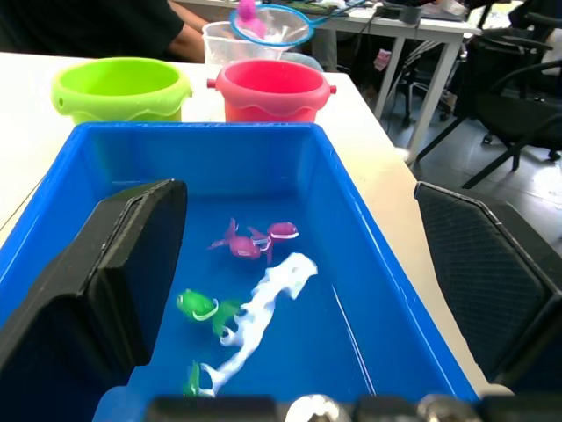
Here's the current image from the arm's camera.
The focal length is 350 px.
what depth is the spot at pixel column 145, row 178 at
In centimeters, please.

approximately 30.0 cm

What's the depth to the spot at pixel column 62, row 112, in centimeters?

approximately 28.8 cm

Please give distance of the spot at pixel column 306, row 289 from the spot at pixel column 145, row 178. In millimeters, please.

approximately 170 mm

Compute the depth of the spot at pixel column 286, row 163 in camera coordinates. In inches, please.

approximately 12.1 in

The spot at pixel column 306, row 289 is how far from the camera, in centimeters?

approximately 23.8 cm

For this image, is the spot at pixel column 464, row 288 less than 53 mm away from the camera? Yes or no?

no

